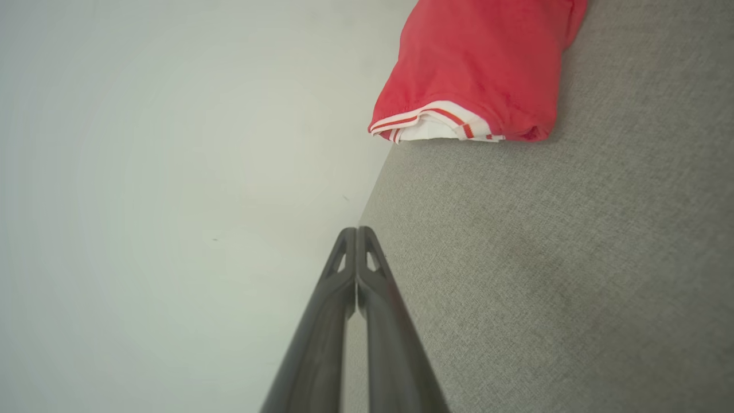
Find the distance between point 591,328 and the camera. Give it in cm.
12.6 cm
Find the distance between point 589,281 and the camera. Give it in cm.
13.3 cm
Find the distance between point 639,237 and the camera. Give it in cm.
12.0 cm
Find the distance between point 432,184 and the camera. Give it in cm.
28.8 cm
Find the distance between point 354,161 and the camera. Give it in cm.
58.0 cm
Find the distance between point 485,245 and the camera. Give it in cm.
19.7 cm
